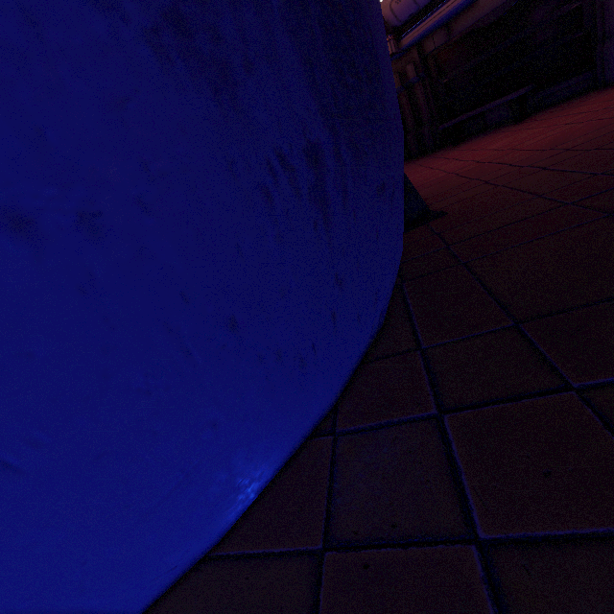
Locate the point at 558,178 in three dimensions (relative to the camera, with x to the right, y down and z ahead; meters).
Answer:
(2.37, -1.20, 2.89)

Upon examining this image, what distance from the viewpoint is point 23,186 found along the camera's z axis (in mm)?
504

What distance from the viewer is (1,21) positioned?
470 millimetres

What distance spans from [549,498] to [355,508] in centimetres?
55

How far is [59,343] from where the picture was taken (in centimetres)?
56

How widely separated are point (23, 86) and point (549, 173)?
13.4ft

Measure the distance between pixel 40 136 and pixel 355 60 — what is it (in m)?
1.12

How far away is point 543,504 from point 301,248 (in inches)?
38.0

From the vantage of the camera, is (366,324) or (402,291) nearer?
(366,324)

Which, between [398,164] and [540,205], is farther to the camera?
[540,205]

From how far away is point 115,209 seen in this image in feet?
1.95

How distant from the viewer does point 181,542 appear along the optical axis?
0.94 m

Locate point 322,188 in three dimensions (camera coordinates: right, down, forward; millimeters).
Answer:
(52, -387, 1003)

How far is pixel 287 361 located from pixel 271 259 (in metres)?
0.37

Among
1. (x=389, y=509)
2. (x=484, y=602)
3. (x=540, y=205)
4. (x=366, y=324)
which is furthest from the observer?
(x=540, y=205)

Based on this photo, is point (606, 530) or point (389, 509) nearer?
point (606, 530)

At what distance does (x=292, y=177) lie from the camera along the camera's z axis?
873 millimetres

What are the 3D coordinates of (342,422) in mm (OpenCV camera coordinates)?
(156, 516, 1369)

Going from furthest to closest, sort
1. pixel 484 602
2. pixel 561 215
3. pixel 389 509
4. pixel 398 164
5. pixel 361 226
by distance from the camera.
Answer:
pixel 561 215 → pixel 398 164 → pixel 361 226 → pixel 389 509 → pixel 484 602

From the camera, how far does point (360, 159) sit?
3.93ft

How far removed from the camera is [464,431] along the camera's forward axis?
1086 mm

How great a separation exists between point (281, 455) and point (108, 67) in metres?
1.26

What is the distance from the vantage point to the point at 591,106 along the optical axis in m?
5.25
